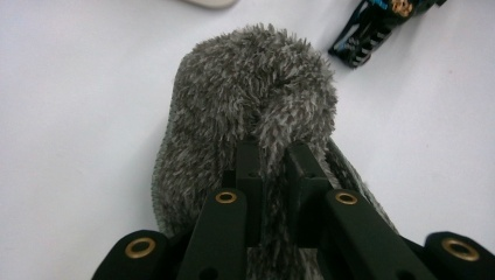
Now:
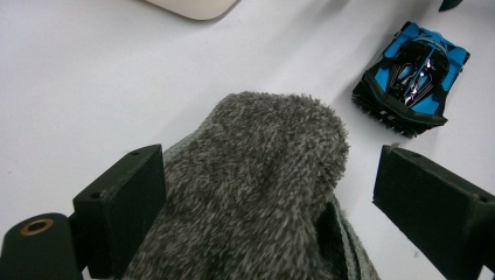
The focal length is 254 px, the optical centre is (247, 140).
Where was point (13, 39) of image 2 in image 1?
[44, 44]
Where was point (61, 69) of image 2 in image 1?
[95, 70]
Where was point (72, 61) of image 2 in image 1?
[104, 61]
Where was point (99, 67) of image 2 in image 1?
[130, 64]
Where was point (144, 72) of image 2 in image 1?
[172, 66]
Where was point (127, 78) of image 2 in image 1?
[158, 73]
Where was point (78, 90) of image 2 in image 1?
[116, 89]
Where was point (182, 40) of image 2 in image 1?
[201, 28]
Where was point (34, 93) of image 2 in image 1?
[78, 97]
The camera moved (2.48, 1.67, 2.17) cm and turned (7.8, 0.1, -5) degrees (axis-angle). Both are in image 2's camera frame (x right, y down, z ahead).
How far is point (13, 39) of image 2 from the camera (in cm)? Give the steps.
In image 1: (44, 44)
Lens distortion: small
Corrected for the turn = (44, 44) rotated by (-7.8, -0.1, 5) degrees = (60, 65)
Disparity in x = 60 − 13 = 47 px
Pixels from centre = 60 − 247 = -187 px
Depth = (focal length × move right − pixels from centre × move ahead) ÷ disparity = (254 × 2.48 − (-187) × 2.17) ÷ 47 = (629.92 − (-405.79)) ÷ 47 = 1035.71 ÷ 47 = 22.0 cm
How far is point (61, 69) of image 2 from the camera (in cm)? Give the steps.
In image 1: (95, 70)
Lens distortion: small
Corrected for the turn = (95, 70) rotated by (-7.8, -0.1, 5) degrees = (104, 94)
Disparity in x = 104 − 61 = 43 px
Pixels from centre = 104 − 247 = -143 px
Depth = (focal length × move right − pixels from centre × move ahead) ÷ disparity = (254 × 2.48 − (-143) × 2.17) ÷ 43 = (629.92 − (-310.31)) ÷ 43 = 940.23 ÷ 43 = 21.9 cm
